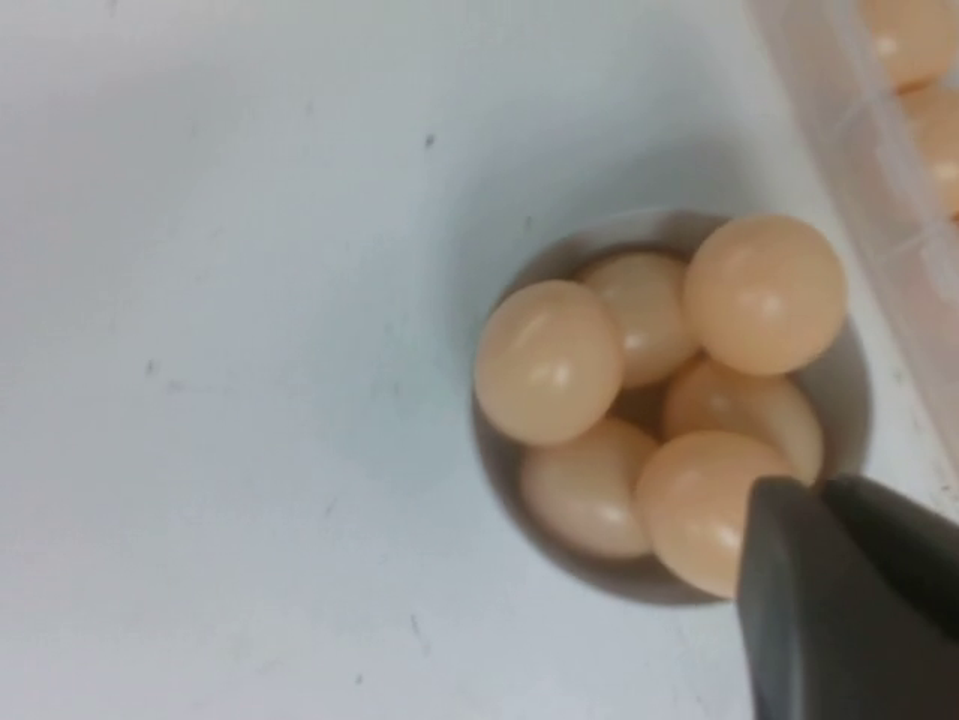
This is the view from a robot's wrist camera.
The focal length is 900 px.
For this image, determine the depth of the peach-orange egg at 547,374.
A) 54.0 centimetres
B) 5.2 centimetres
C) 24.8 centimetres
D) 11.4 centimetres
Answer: C
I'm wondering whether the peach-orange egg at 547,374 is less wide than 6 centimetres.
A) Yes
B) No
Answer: A
